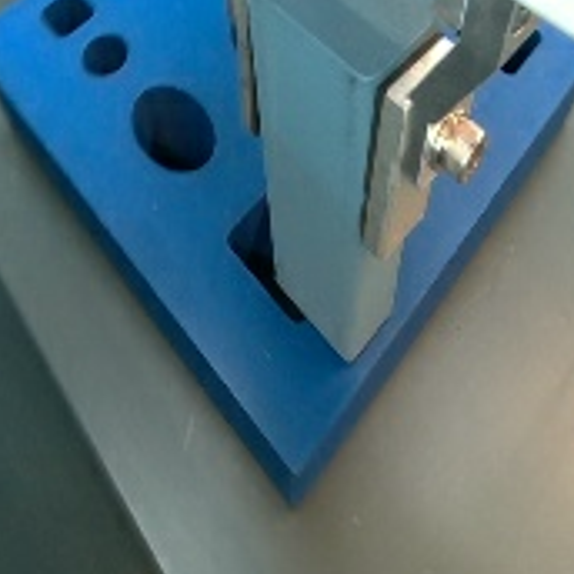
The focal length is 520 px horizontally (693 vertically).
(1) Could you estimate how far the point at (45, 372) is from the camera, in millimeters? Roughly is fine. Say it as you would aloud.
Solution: two hundred forty-five millimetres
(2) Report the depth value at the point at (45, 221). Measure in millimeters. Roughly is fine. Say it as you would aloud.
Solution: two hundred seventy-five millimetres
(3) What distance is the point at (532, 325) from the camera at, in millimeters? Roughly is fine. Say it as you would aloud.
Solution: two hundred fifty-two millimetres
